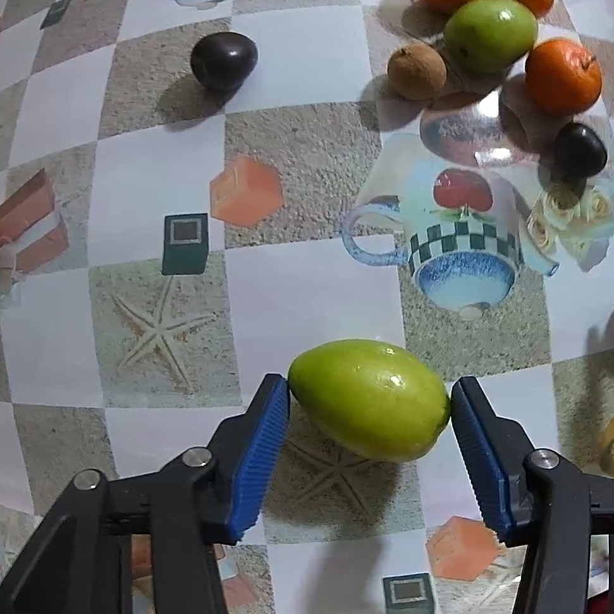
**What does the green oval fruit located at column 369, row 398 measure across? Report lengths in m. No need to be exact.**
0.05 metres, roughly.

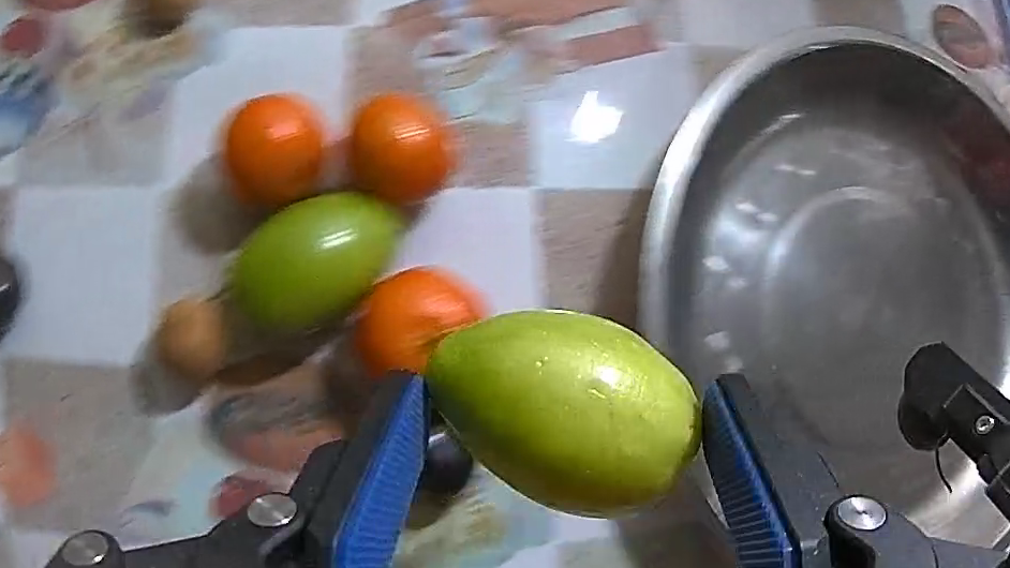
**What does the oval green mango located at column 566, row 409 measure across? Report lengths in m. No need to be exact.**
0.05 metres, roughly.

